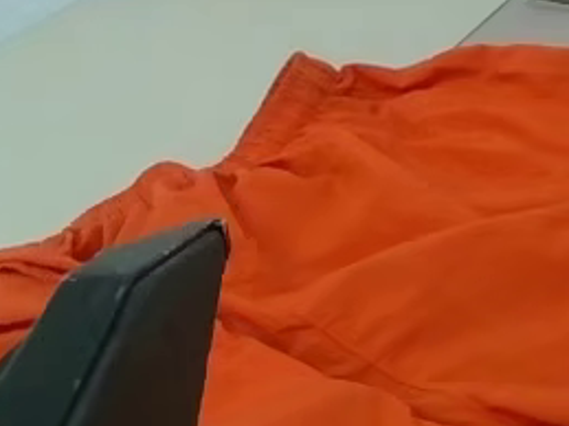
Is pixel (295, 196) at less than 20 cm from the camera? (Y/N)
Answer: N
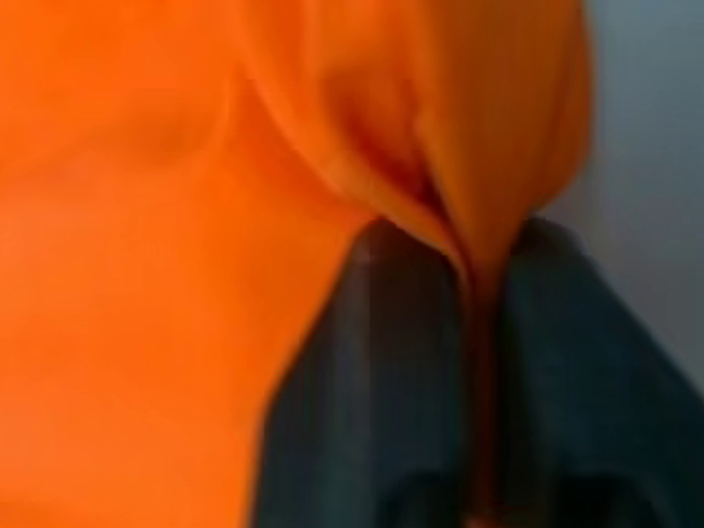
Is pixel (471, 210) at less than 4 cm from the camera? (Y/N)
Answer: N
